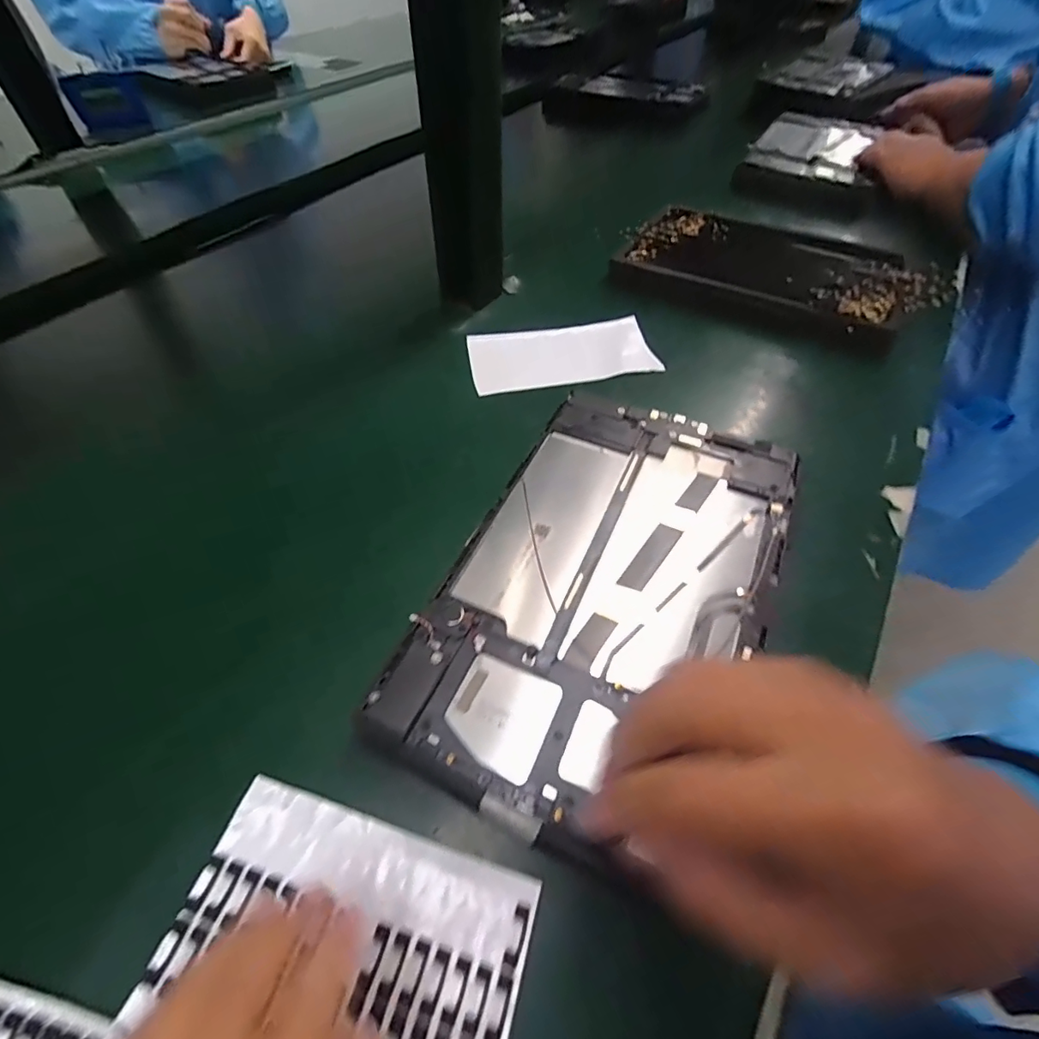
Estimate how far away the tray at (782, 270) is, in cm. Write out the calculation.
Edges: (637, 231), (943, 304)
True size ≈ 29.0 cm
Size in pixels = √((943 − 637)² + (304 − 231)²) = 315 px
Focal length ≈ 510 px
Distance = focal length × true size ÷ size in pixels = 510 × 29.0 ÷ 315 = 47.0 cm
